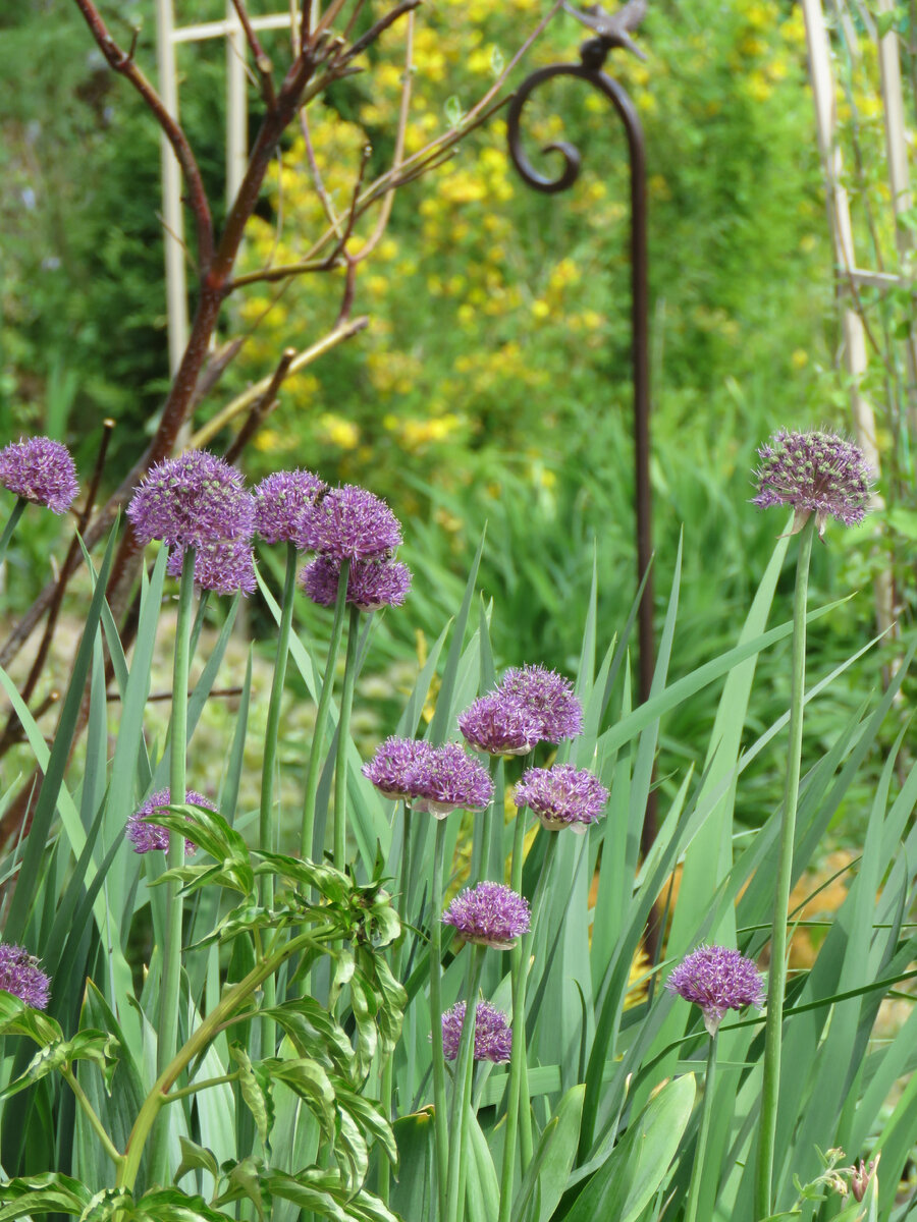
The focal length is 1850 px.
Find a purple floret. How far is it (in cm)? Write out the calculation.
Position in the image: (192, 502)
Edge pixels: (127, 506), (253, 501)
Size in pixels = sqrt((253 - 127)^2 + (506 - 501)^2) = 126 px
True size: about 8.0 cm
Depth = focal length * true size / size in pixels = 1850 * 8.0 / 126 = 117.5 cm
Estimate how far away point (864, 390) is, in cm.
288.2
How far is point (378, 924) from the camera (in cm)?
108.4
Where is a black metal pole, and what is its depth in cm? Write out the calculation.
Position in the image: (641, 310)
Edge pixels: (580, 53), (647, 847)
Size in pixels = sqrt((647 - 580)^2 + (847 - 53)^2) = 797 px
True size: about 103.3 cm
Depth = focal length * true size / size in pixels = 1850 * 103.3 / 797 = 239.8 cm
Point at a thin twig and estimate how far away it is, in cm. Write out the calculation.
Position in the image: (262, 405)
Edge pixels: (228, 462), (294, 348)
Size in pixels = sqrt((294 - 228)^2 + (462 - 348)^2) = 132 px
True size: about 13.6 cm
Depth = focal length * true size / size in pixels = 1850 * 13.6 / 132 = 190.6 cm
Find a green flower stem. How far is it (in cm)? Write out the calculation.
Position in the image: (177, 841)
Edge pixels: (158, 1173), (187, 548)
Size in pixels = sqrt((187 - 158)^2 + (1173 - 548)^2) = 626 px
True size: about 38.9 cm
Depth = focal length * true size / size in pixels = 1850 * 38.9 / 626 = 115.0 cm
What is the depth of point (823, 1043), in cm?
136.1
